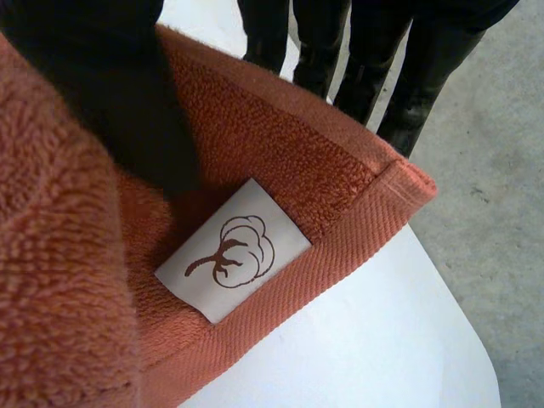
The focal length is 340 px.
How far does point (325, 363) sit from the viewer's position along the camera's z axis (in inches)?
8.31

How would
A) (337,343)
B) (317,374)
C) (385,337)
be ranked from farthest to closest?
1. (385,337)
2. (337,343)
3. (317,374)

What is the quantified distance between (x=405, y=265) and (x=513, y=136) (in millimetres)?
229

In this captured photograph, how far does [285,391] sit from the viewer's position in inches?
6.84

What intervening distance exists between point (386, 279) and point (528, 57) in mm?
342

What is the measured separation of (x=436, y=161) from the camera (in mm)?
497

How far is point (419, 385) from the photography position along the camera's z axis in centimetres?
29.7

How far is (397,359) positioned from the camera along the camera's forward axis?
0.953 ft

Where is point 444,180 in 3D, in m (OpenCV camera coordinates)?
(0.261, -0.031, 0.496)

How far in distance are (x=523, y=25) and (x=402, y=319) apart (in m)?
0.399

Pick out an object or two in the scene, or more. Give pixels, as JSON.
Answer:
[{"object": "white label", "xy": [231, 249]}, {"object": "towel", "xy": [76, 280]}]

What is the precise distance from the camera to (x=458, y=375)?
0.373 m

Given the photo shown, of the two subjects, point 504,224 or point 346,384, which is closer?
point 346,384

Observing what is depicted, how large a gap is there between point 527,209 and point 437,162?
13.0 centimetres

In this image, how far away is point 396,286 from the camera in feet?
1.227

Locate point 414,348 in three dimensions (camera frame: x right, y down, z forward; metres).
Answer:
(0.142, 0.144, 0.324)

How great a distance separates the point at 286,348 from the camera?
0.621 feet

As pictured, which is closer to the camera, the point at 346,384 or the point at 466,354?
the point at 346,384
